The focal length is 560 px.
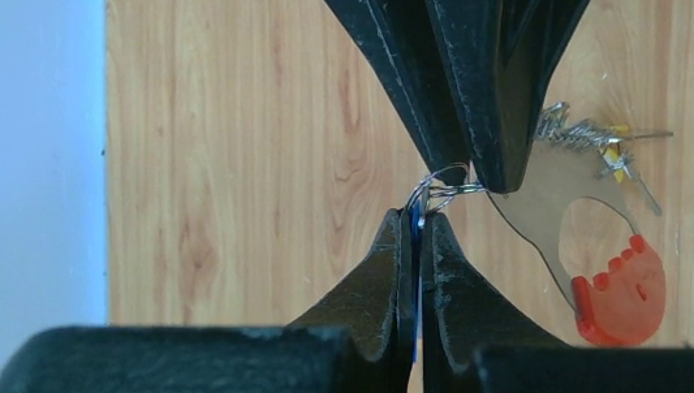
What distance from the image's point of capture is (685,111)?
305mm

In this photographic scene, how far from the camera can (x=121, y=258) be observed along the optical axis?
2.166 feet

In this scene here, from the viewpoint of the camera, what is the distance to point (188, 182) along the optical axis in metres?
0.584

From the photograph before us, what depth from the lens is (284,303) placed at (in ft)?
1.687

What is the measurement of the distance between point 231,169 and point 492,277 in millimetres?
273

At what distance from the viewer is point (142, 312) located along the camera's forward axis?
0.643m

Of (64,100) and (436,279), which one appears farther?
(64,100)

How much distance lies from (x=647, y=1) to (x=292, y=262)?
34.5 cm

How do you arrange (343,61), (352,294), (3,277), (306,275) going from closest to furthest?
(352,294) < (343,61) < (306,275) < (3,277)

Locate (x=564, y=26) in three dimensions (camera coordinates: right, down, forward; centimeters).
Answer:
(5.1, -4.0, 12.5)

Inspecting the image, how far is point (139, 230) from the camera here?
0.637 m

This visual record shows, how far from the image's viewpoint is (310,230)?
0.490 m

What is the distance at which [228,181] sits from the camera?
0.547m

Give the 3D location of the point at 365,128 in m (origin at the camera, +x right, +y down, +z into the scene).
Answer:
(0.016, -0.055, 0.447)

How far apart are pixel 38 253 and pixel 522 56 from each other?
0.651m

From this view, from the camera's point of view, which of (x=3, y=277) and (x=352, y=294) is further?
(x=3, y=277)

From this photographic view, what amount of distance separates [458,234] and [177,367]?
38.0 centimetres
